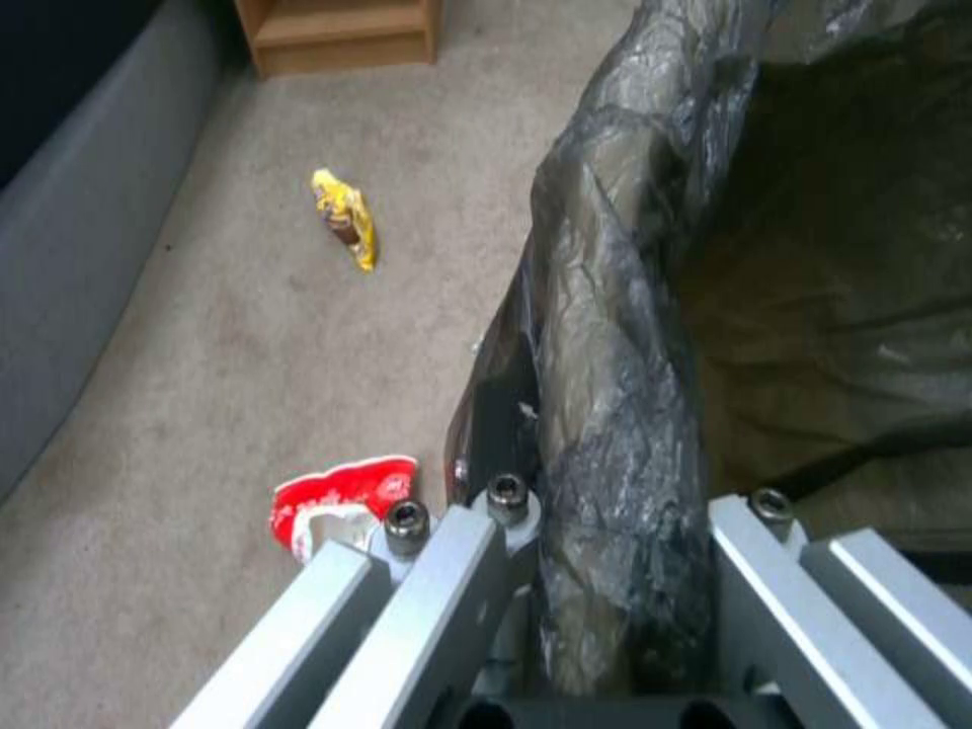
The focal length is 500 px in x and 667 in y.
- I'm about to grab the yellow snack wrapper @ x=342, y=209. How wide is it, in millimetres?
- about 64 mm
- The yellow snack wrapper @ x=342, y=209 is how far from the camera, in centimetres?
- about 81.3 cm
